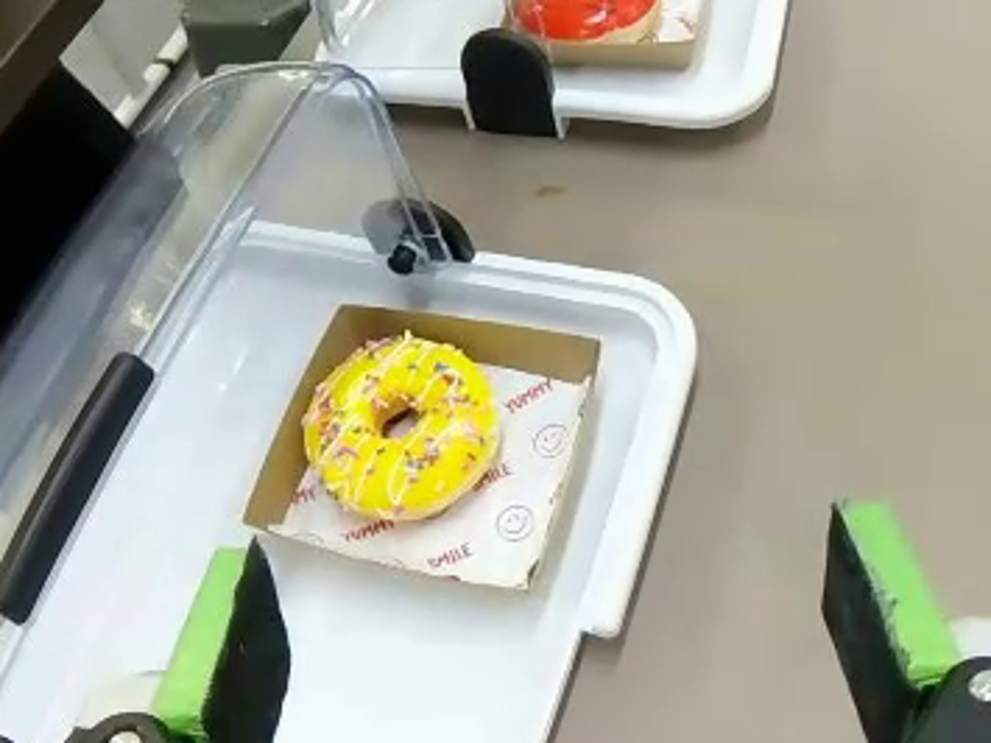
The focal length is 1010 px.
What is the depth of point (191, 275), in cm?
55.7
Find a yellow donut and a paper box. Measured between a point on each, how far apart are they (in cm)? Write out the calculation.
Yellow donut: at (406, 476), depth ≈ 44.5 cm
Paper box: at (492, 537), depth ≈ 45.0 cm
Difference in the image plane ≈ 4.9 cm
Depth difference = 45.0 - 44.5 = 0.5 cm
Straight-line distance = sqrt(difference in the image plane^2 + depth difference^2) = sqrt(4.9^2 + 0.5^2) = 4.9 cm
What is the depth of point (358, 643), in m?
0.429
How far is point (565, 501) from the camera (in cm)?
45.3
